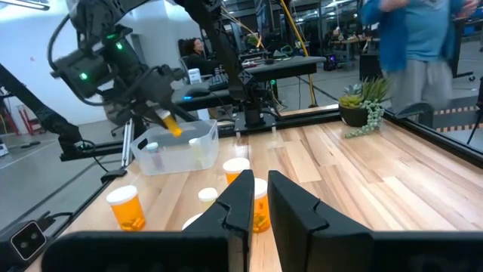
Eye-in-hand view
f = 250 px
Query: How much more must the gripper move forward for its fingers to be level with the round white cap at pixel x=260, y=183?
Result: 209 millimetres
Query: To aim at the round white cap at pixel x=260, y=183, must I shift up or down in what my camera sees?
Result: down
